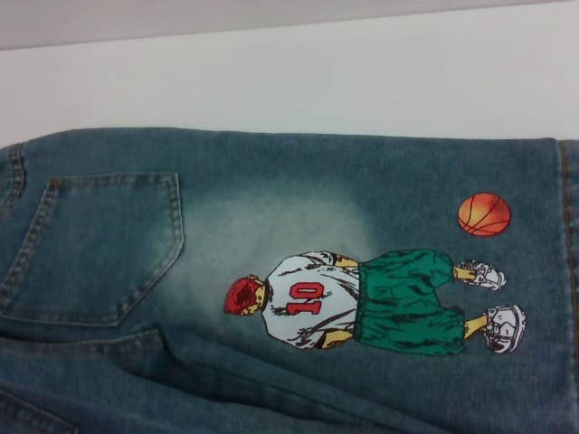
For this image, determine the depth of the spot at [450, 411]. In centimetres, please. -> 27 centimetres
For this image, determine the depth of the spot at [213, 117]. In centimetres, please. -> 44 centimetres
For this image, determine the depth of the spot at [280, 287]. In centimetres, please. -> 33 centimetres
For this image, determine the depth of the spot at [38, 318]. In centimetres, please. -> 37 centimetres
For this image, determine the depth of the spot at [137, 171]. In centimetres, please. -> 41 centimetres
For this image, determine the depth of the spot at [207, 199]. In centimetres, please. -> 38 centimetres
